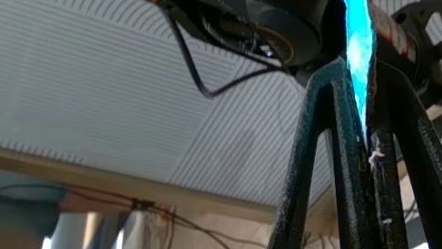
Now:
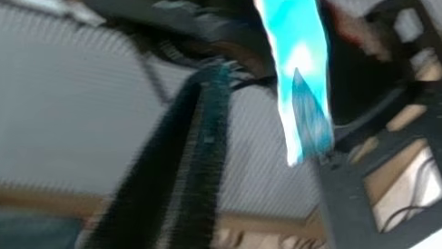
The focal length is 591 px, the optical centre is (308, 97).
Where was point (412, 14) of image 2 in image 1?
[439, 18]
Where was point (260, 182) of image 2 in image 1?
[262, 172]
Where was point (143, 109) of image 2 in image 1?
[158, 88]
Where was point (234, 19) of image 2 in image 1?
[277, 6]
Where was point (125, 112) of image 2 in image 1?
[140, 89]
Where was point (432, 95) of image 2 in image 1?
out of view
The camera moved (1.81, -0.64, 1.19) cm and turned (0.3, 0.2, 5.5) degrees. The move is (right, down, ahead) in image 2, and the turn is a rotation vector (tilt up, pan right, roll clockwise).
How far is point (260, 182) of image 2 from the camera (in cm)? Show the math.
In image 1: (262, 172)
Lens distortion: small
Corrected for the turn = (262, 172) rotated by (-0.3, -0.2, -5.5) degrees = (267, 179)
Shift in x = 267 - 260 = 7 px, too small to triangulate
Depth by eye ~ 120.8 cm
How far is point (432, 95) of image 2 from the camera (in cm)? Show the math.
In image 1: out of view, so can't triangulate
Depth by eye ~ 44.5 cm
